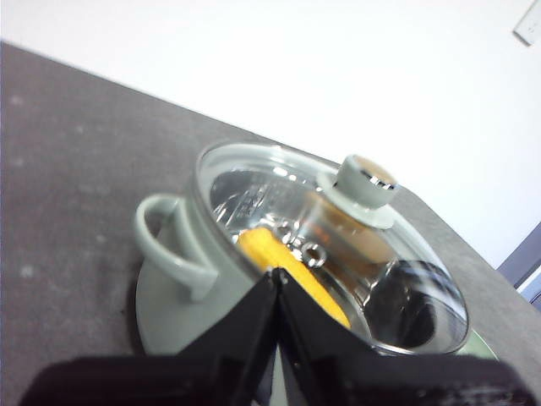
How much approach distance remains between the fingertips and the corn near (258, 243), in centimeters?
18.7 cm
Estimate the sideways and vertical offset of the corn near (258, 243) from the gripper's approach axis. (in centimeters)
1.6 cm left / 7.8 cm down
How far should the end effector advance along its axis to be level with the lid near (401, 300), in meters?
0.190 m
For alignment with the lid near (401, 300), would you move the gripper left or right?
right
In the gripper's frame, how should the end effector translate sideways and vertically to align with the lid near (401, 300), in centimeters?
11.6 cm right / 13.9 cm down
